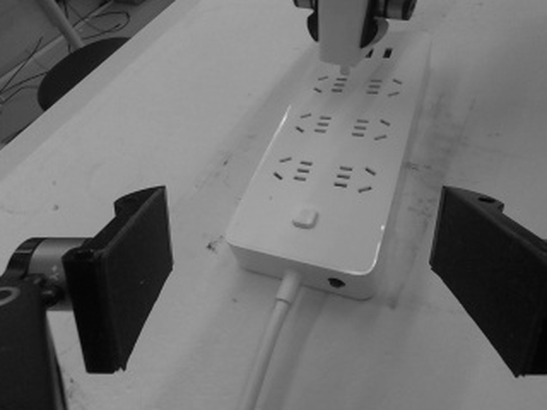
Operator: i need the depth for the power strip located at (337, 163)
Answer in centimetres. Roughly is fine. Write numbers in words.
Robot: Twenty-three centimetres
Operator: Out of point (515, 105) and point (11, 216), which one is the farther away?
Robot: Point (11, 216)
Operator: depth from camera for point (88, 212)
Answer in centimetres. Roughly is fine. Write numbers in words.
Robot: Thirty centimetres
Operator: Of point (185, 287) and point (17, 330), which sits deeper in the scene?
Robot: Point (185, 287)
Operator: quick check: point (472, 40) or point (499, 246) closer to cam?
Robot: Point (499, 246)
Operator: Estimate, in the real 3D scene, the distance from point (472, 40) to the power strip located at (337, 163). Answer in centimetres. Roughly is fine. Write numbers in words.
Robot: Nineteen centimetres
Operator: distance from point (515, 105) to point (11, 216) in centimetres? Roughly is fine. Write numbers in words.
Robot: Forty-one centimetres
